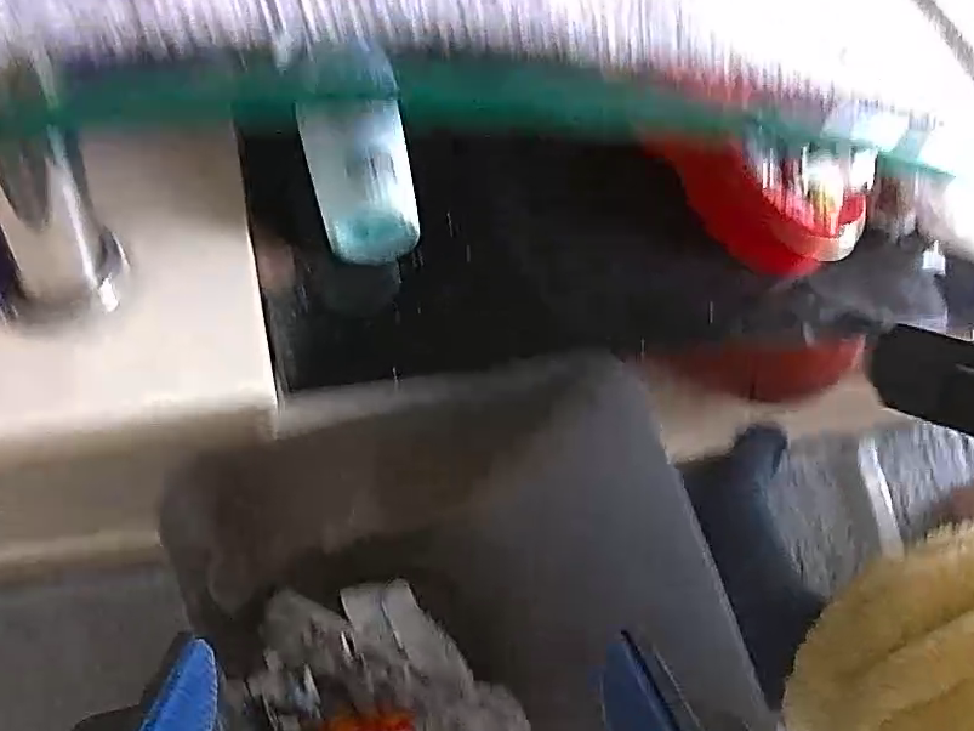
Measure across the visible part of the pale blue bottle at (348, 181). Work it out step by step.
Physical size ≈ 4.0 cm
Opposite edges: (313, 188), (411, 170)
Size in the image = sqrt((411 - 313)^2 + (188 - 170)^2) = 100 px
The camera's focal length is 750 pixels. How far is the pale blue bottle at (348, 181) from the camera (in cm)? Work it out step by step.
Depth = focal length * physical size / size in the image = 750 * 4.0 / 100 = 30.0 cm
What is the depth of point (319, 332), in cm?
29.1
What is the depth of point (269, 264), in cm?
29.5
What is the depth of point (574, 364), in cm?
29.5
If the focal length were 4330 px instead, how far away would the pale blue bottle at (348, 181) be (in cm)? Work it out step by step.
Depth = focal length * physical size / size in the image = 4330 * 4.0 / 100 = 173.2 cm
